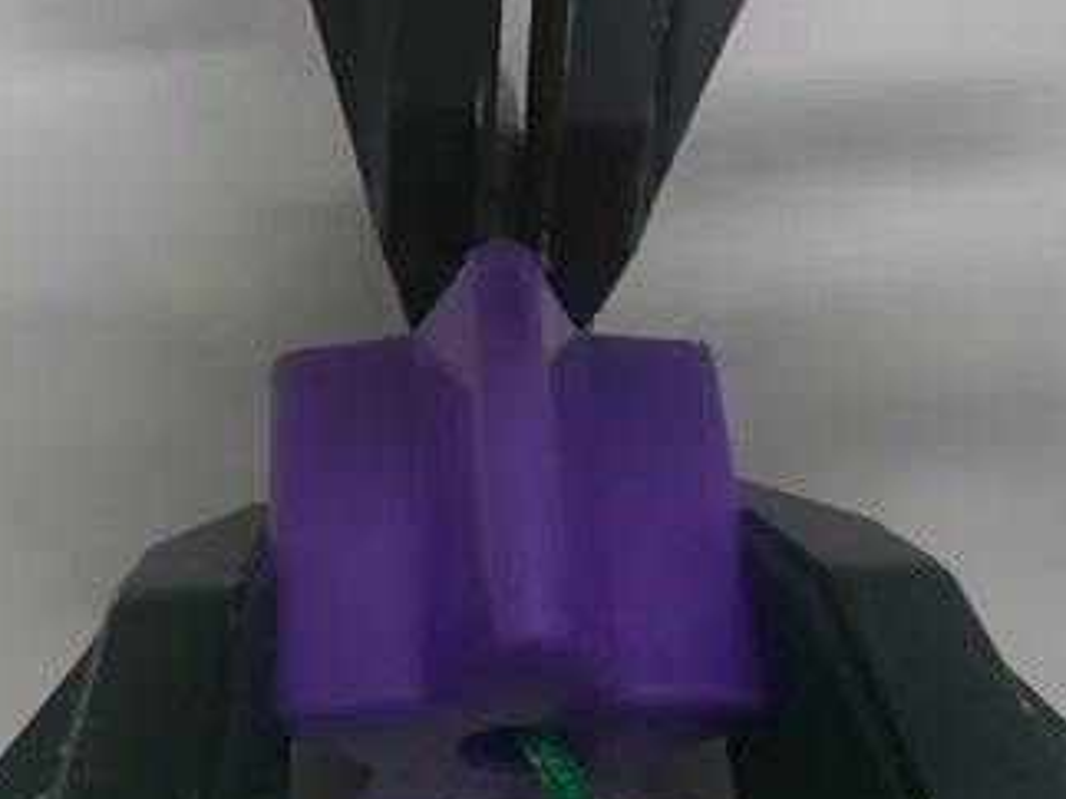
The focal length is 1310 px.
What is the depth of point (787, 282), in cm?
12.5
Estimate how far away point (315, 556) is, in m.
0.082
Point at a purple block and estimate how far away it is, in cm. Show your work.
Location: (503, 483)
Edges: (275, 544), (737, 523)
Size in pixels = sqrt((737 - 275)^2 + (544 - 523)^2) = 462 px
Actual size ≈ 2.9 cm
Depth = focal length * actual size / size in pixels = 1310 * 2.9 / 462 = 8.2 cm
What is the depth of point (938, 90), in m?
0.139
